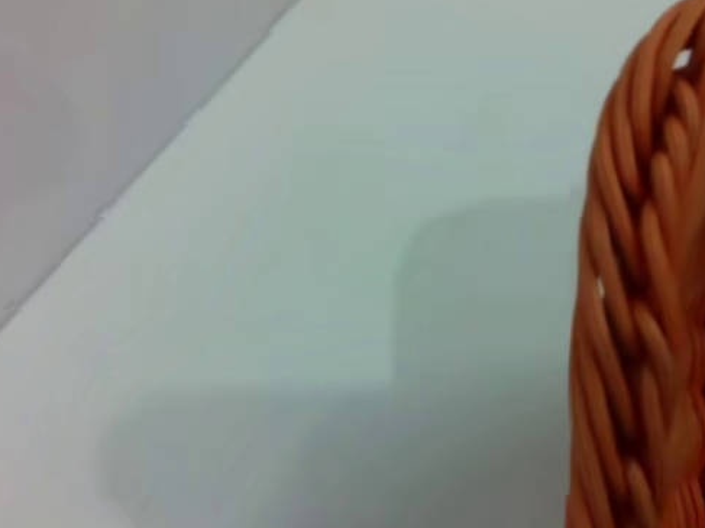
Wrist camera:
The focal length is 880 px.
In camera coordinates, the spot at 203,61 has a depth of 30.1 cm.
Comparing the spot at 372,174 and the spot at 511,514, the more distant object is the spot at 372,174.
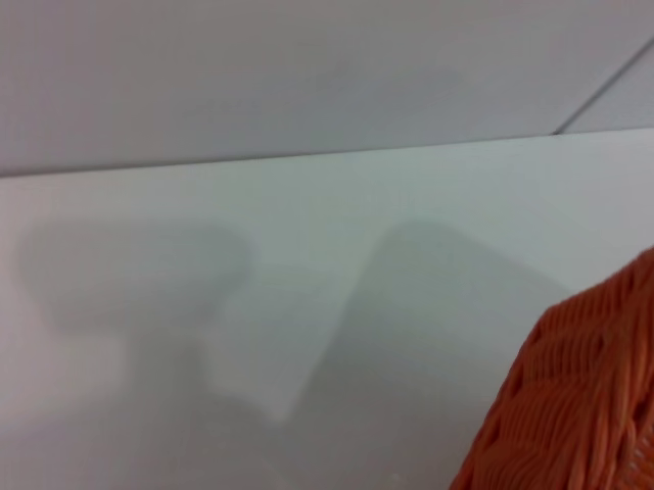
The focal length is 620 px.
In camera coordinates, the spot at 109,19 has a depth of 21.8 cm.
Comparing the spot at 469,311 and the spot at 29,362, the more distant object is the spot at 469,311.
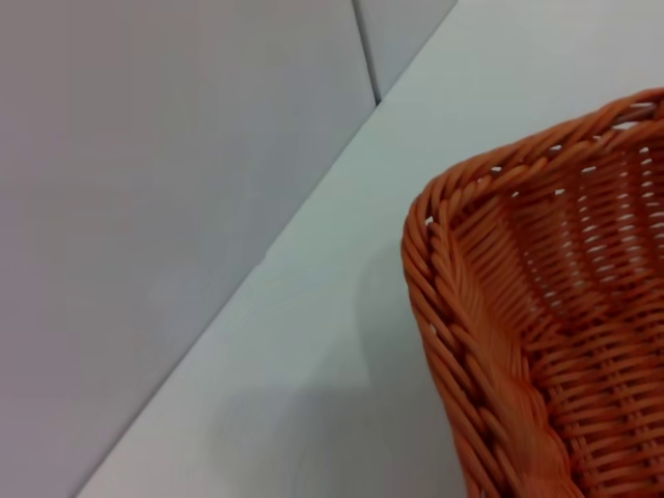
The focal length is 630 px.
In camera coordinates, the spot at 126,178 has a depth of 21.8 cm.
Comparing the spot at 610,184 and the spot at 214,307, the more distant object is the spot at 214,307.
